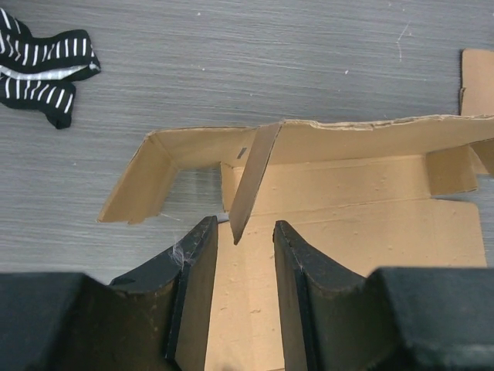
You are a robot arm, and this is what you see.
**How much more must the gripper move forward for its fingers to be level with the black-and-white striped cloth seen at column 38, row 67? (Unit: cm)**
22.9 cm

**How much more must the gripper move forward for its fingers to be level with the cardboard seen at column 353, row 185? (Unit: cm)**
16.1 cm

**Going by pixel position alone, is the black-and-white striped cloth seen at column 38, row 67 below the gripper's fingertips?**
No

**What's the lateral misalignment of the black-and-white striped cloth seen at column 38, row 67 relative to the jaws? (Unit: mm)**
Left: 230 mm

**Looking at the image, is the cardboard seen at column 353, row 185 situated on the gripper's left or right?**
Right

